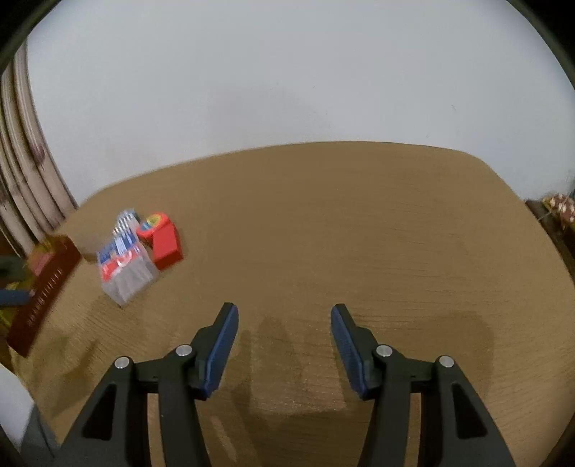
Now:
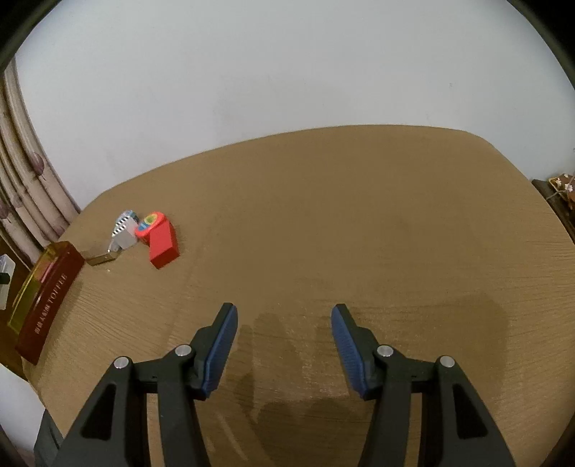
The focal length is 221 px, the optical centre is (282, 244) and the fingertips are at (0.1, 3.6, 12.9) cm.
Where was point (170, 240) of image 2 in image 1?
[175, 243]
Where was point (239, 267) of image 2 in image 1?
[238, 273]
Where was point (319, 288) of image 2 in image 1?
[316, 294]
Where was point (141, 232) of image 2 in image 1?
[143, 232]
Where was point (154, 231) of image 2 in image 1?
[158, 232]
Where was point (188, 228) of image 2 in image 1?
[188, 231]
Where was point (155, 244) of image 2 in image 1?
[158, 245]
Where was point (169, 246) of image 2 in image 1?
[174, 248]
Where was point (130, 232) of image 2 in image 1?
[133, 231]
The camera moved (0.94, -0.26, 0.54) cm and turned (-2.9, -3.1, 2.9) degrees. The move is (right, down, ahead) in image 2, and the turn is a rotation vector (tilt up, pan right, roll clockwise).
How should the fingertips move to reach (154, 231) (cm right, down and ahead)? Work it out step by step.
Same point in image 1: (158, 232)
Lens distortion: too large to triangulate
Depth ~ 24.6 cm
Right of the camera ~ -16.4 cm
Down from the camera ~ -1.7 cm
From the fingertips = (right, down, depth) - fingertips = (-16.4, -1.7, 24.6) - (0.1, 3.6, 12.9) = (-16.5, -5.3, 11.7) cm
Between the fingers? no
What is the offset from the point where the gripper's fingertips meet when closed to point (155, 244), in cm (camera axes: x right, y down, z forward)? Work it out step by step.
Same point in image 1: (158, 245)
Lens distortion: too large to triangulate
Depth ~ 22.6 cm
Right of the camera ~ -14.9 cm
Down from the camera ~ -0.1 cm
From the fingertips = (right, down, depth) - fingertips = (-14.9, -0.1, 22.6) - (0.1, 3.6, 12.9) = (-15.0, -3.7, 9.7) cm
Between the fingers? no
